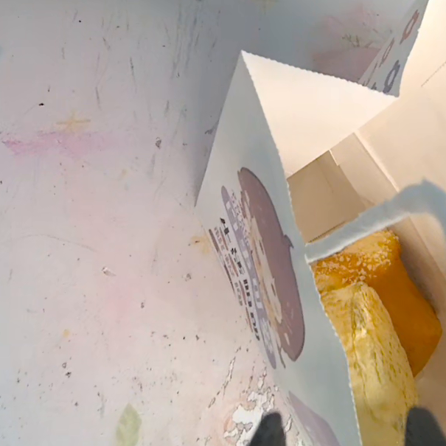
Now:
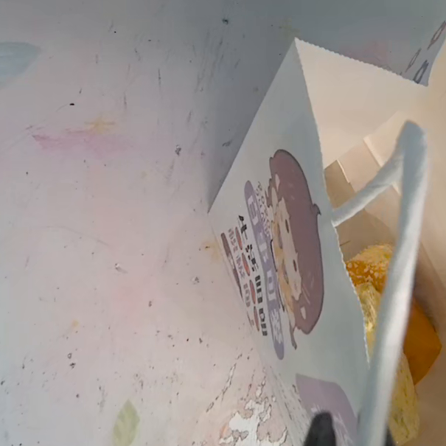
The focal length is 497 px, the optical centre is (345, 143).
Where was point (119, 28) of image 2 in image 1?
[85, 16]
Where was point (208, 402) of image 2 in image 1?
[209, 398]
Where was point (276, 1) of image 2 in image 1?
out of view
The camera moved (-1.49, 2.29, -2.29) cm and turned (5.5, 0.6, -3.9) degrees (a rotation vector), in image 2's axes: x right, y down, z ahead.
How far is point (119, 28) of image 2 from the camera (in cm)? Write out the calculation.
Match in image 1: (85, 16)
Lens distortion: small, but non-square pixels can throw off triangulation
Depth ≈ 45.7 cm
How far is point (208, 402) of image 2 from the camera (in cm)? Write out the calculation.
Match in image 1: (209, 398)
Lens distortion: small, but non-square pixels can throw off triangulation
Depth ≈ 37.8 cm
